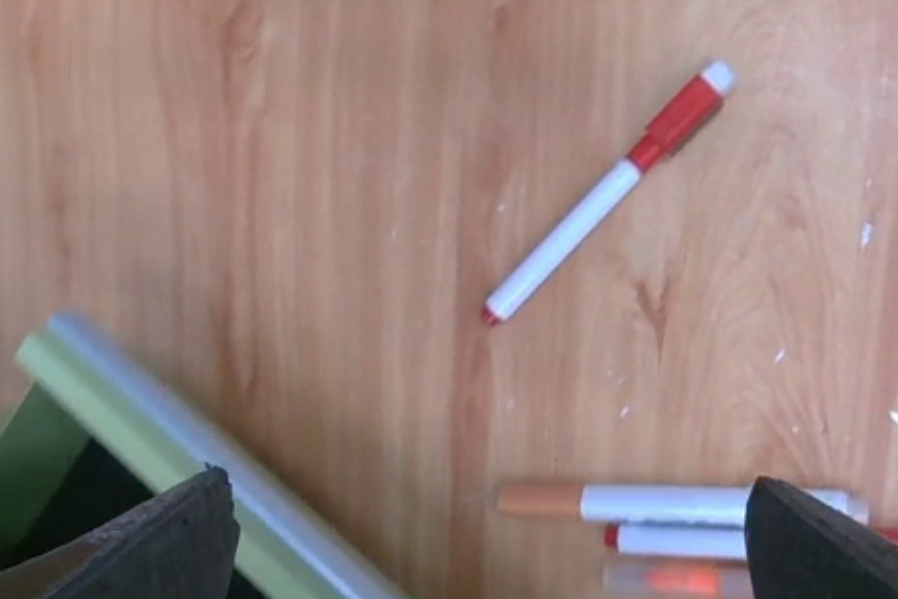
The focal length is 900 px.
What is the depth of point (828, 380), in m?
0.292
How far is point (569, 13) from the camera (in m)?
0.300
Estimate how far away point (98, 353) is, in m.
0.281
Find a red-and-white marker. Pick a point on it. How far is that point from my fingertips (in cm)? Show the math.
Where the fingertips would meet: at (489, 493), depth ≈ 14.9 cm
Red-and-white marker: at (697, 100), depth ≈ 28.1 cm
Forward = object depth − fingertip depth = 28.1 − 14.9 = 13.2 cm
Right of the fingertips ≈ 6.4 cm
Down from the fingertips ≈ -10.8 cm
Straight-line distance = √(forward² + right² + down²) = √(13.2² + 6.4² + (-10.8)²) = 18.2 cm
